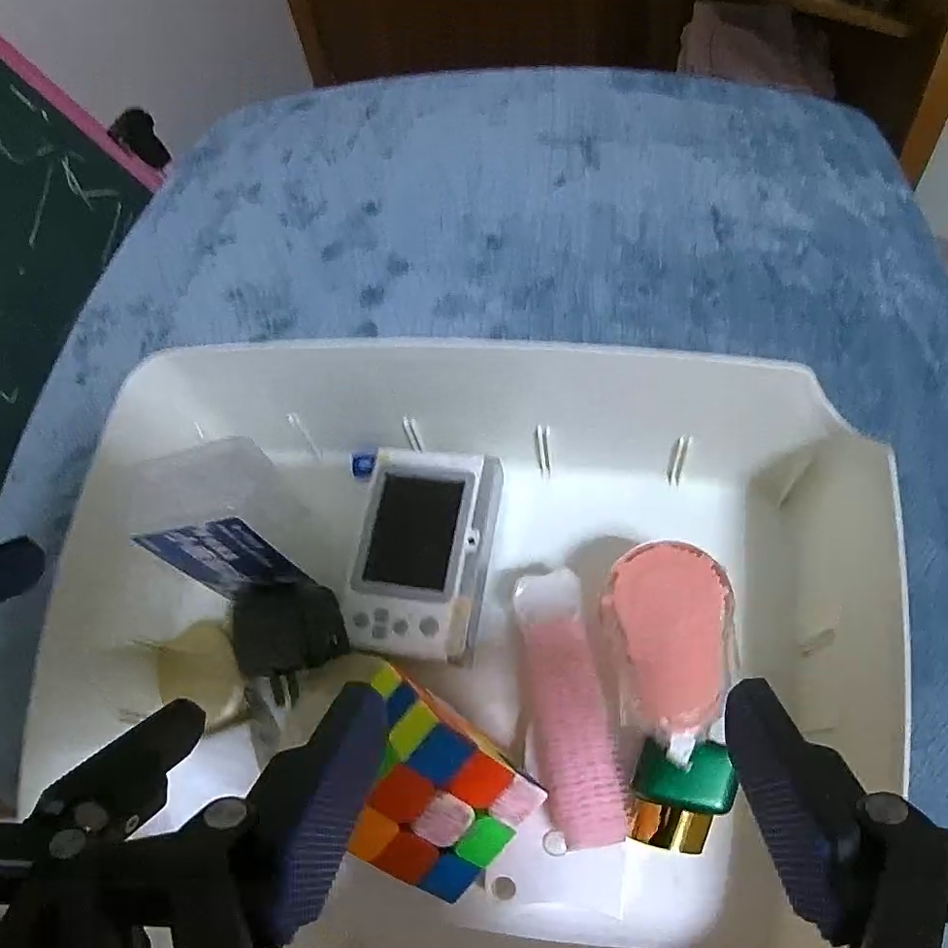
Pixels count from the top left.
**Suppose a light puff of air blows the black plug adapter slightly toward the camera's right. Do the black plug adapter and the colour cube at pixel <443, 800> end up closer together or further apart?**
Closer together

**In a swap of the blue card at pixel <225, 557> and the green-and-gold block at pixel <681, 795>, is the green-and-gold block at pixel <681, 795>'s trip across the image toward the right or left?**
Left

